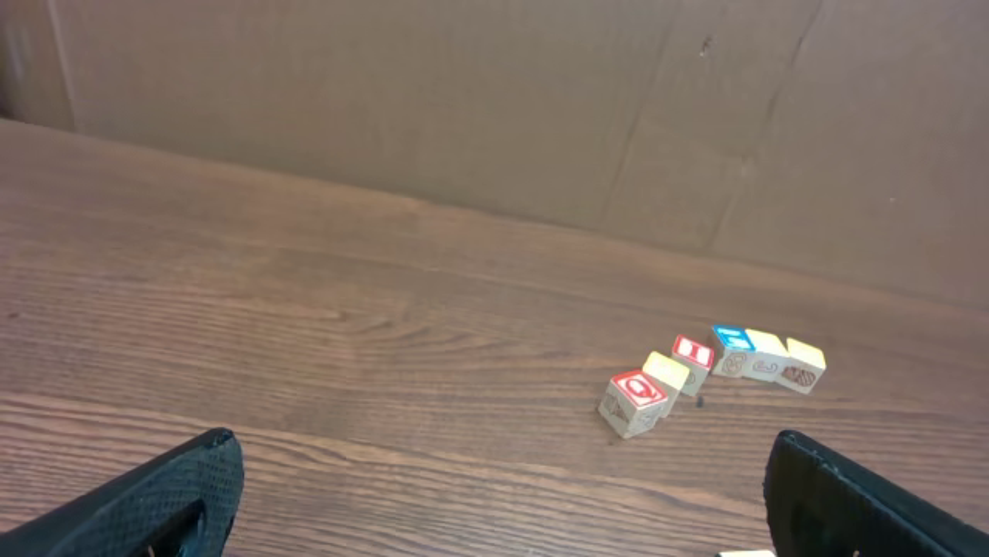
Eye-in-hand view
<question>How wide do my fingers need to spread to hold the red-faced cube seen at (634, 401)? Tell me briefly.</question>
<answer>About 4.2 centimetres across.</answer>
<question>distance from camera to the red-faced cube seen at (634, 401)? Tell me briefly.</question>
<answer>Around 32.3 centimetres.</answer>
